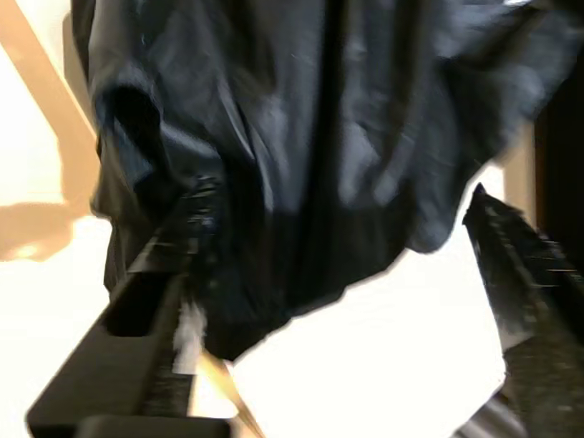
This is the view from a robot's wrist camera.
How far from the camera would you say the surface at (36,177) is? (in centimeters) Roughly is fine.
roughly 29 centimeters
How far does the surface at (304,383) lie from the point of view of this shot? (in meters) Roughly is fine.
roughly 0.30 meters
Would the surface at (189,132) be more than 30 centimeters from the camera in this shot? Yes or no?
no
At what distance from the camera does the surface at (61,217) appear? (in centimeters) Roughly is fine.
roughly 31 centimeters
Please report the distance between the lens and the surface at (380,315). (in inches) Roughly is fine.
roughly 12 inches
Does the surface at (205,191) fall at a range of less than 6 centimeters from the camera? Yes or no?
no
